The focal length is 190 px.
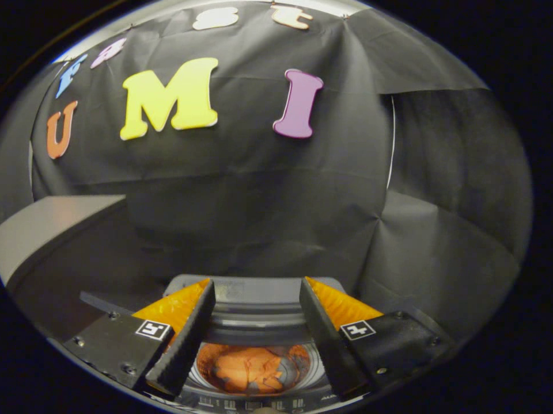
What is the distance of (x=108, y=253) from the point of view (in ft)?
0.613

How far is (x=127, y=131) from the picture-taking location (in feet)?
1.374

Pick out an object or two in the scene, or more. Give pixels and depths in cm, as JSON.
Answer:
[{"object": "washing machine", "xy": [256, 296], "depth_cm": 30.8}]

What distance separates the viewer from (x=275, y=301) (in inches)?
11.71

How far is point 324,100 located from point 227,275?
3.094 ft

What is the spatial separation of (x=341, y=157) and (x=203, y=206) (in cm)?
53.4

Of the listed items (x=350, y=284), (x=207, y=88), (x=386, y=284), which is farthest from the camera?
(x=350, y=284)

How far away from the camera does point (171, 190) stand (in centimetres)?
56.9

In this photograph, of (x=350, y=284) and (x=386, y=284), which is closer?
(x=386, y=284)

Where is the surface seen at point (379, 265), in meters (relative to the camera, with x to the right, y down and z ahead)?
(0.394, 0.247, 0.585)

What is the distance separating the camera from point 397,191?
0.551 metres

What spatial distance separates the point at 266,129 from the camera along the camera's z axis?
55.3 centimetres

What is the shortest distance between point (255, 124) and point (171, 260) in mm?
725

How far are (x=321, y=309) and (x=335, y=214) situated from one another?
2.053 ft

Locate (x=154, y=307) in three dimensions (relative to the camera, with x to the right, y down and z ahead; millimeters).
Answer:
(-75, 74, 81)

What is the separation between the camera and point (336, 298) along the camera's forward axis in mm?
110

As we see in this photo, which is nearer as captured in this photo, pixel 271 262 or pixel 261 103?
pixel 261 103

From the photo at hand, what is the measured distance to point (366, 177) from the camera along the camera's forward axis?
0.588 m
